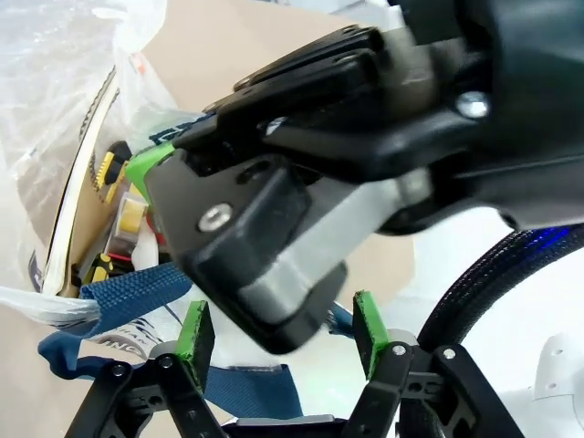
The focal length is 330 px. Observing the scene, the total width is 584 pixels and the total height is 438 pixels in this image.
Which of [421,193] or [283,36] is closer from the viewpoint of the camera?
[421,193]

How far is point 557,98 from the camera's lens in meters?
0.036

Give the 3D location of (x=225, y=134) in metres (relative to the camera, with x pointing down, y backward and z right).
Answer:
(-0.026, -0.081, -0.019)

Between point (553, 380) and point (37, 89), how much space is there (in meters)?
0.736

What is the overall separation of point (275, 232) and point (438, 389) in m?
0.083

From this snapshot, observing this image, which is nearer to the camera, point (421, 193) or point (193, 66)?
point (421, 193)

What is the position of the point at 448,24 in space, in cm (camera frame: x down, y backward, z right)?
(-3.5, -4.3, 2.5)

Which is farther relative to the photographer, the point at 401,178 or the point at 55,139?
the point at 55,139

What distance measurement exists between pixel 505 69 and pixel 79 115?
14.54 inches

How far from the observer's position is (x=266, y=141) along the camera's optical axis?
71 mm

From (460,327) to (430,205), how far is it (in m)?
0.095

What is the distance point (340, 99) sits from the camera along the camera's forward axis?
0.062 metres

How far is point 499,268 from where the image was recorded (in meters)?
0.113

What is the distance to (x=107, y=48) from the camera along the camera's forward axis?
11.16 inches

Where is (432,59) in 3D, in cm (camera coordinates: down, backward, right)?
(-3.4, -5.4, 2.6)

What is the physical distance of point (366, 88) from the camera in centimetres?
5.9

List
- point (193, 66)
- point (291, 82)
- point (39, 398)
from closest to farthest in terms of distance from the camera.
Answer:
point (291, 82) → point (39, 398) → point (193, 66)

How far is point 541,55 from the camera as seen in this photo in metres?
0.034

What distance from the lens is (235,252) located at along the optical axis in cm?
4.5

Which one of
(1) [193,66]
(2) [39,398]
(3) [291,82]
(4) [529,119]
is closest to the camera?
(4) [529,119]

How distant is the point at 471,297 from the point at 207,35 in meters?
0.436

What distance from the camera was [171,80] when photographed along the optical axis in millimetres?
351

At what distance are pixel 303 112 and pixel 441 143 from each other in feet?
0.105
